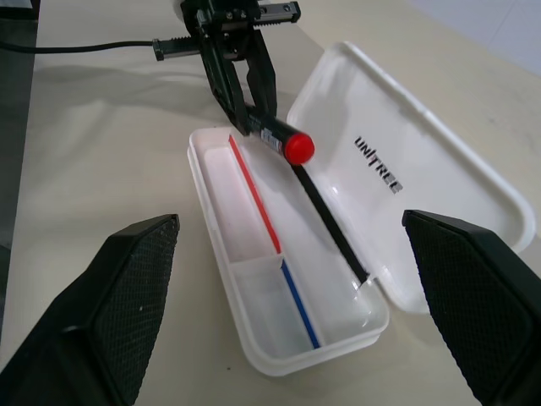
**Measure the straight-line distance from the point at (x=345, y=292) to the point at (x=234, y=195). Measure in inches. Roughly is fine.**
4

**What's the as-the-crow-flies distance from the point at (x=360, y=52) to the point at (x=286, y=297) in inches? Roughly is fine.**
7

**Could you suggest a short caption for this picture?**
A robot gripper holds a red-tipped cylinder over an open white case on a pale tabletop.

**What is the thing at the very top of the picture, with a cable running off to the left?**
It looks like a black robotic gripper holding a dark cylinder with a red end.

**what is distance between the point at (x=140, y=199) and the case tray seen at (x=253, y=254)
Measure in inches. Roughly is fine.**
4

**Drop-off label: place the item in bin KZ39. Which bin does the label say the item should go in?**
The label says it should go in bin KZ39.

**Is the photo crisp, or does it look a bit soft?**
It looks a bit soft and grainy, with fairly muted lighting.

